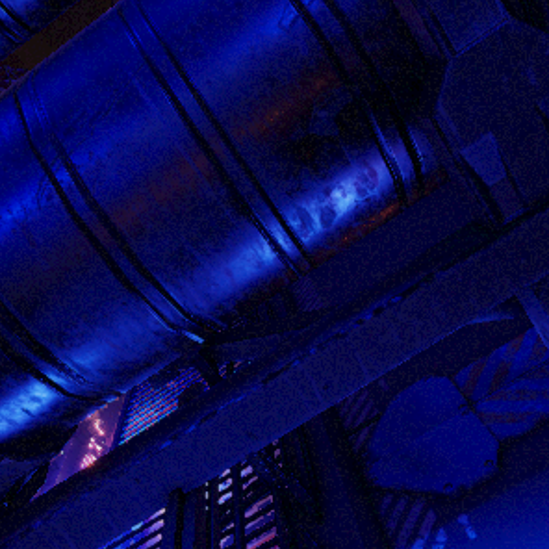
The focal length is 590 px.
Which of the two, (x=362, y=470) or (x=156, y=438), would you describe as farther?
(x=362, y=470)

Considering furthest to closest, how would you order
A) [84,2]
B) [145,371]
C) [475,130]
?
[84,2] → [145,371] → [475,130]

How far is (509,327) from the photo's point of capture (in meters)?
4.20

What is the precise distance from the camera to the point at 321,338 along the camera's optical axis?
1.88 meters

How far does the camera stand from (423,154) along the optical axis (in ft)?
6.89

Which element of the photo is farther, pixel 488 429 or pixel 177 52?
pixel 488 429

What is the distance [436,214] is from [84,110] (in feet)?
17.3

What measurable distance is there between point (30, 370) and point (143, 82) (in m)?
1.10

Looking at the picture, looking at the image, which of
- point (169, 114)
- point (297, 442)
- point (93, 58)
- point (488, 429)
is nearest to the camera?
point (169, 114)

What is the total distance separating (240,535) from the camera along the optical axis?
2.19 m

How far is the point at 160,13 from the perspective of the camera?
1.98m

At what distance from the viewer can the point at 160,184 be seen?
1.92 meters

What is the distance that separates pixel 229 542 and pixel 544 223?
26.3 metres

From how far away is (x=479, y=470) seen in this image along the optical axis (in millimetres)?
3248

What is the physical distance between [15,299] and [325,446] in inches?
100

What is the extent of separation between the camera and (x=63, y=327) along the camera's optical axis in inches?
80.3

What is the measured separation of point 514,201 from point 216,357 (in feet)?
6.33

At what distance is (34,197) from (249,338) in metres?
1.40

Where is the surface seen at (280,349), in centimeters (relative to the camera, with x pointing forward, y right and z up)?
(199, 1, -25)

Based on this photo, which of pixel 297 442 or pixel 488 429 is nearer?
pixel 488 429

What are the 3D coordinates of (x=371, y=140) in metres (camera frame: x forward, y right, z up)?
(2.00, 0.31, 0.45)

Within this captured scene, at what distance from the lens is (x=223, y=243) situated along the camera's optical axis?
2049 millimetres

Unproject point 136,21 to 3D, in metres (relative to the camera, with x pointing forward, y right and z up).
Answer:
(2.01, -0.49, 0.88)
